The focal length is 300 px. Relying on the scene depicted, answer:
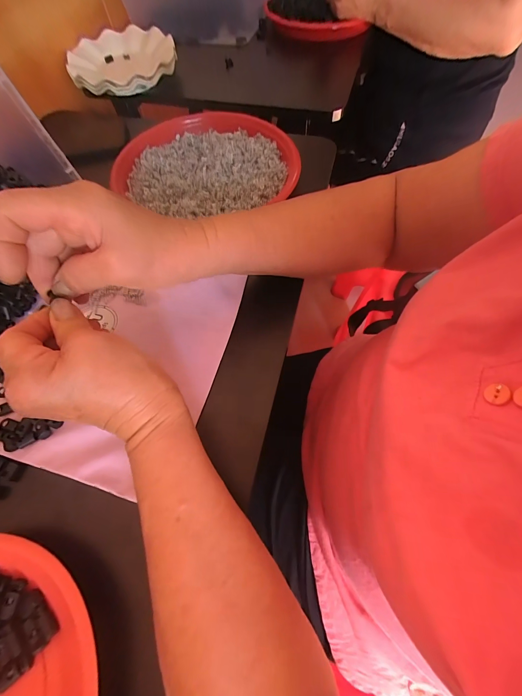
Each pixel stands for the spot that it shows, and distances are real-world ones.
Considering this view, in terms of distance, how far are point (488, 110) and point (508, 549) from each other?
84.5cm

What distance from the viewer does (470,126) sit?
647mm

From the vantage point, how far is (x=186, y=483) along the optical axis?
18.2cm

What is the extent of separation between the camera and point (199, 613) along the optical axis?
6.13 inches

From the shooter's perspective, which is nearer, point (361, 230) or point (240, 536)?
point (240, 536)

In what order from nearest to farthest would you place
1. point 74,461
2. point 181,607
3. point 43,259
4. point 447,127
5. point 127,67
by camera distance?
point 181,607, point 43,259, point 74,461, point 127,67, point 447,127

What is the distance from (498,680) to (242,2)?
915 mm

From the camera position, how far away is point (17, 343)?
18.6 cm

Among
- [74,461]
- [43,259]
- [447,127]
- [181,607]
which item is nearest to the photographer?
[181,607]

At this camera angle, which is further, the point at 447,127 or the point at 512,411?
the point at 447,127

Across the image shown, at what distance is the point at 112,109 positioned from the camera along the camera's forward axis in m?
0.58

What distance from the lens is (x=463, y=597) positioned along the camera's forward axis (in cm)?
13.6

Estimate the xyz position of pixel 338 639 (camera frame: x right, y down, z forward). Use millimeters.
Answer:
(78, 290, 300)

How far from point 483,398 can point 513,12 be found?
26.13 inches

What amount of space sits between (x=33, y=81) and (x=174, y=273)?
602 millimetres

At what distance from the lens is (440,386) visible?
19.4cm

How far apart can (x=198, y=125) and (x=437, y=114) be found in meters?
0.52

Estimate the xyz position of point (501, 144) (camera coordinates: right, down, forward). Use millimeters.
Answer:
(167, -141, 210)

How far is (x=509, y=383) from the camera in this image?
0.549ft

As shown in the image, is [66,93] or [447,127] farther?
[447,127]

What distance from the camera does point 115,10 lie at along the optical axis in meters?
0.56

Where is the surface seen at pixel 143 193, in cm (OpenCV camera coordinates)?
(-15.0, -19.8, 38.6)

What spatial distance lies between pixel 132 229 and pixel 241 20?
735mm
